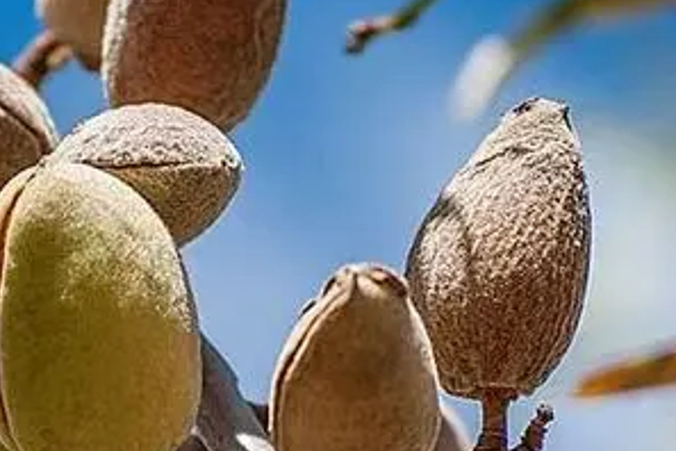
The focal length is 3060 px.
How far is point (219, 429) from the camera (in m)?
0.375
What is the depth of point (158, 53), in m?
0.401
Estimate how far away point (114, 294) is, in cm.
34.9
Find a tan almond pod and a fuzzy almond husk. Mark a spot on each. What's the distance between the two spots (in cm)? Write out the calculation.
Tan almond pod: pixel (506, 256), depth ≈ 35.5 cm
Fuzzy almond husk: pixel (83, 331), depth ≈ 35.0 cm
Difference across the image ≈ 5.0 cm
Depth difference = 35.5 - 35.0 = 0.5 cm
Distance = sqrt(difference across the image^2 + depth difference^2) = sqrt(5.0^2 + 0.5^2) = 5.0 cm
